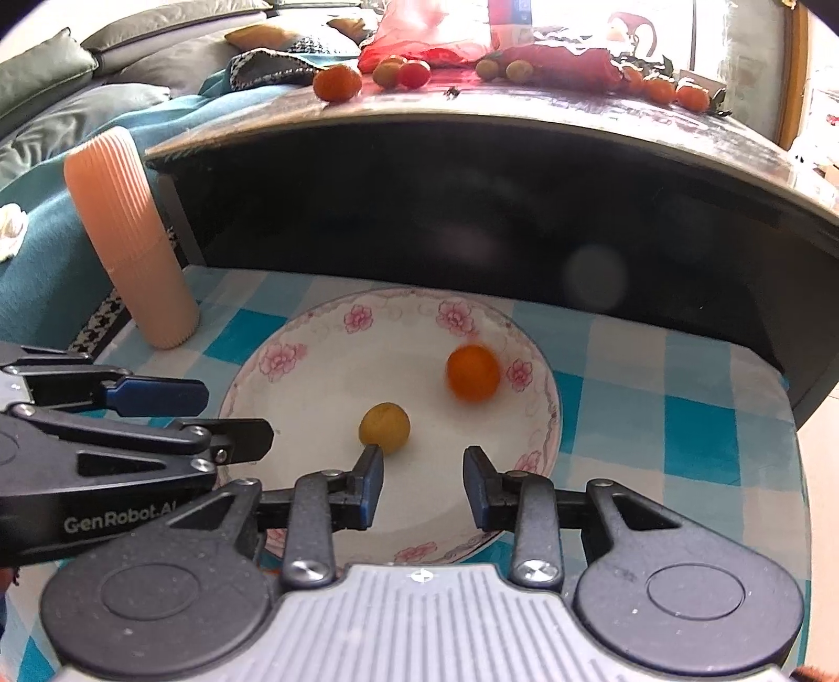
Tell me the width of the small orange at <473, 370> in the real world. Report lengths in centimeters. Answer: 3.1 centimeters
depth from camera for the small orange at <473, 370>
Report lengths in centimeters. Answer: 21.1 centimeters
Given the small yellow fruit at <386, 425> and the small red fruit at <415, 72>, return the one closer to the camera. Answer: the small yellow fruit
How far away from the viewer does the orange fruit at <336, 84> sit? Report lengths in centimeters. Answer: 22.7 centimeters
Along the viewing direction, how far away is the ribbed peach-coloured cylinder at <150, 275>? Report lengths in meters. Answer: 0.241 meters
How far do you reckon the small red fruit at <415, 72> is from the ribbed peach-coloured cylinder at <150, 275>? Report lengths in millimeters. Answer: 275 millimeters
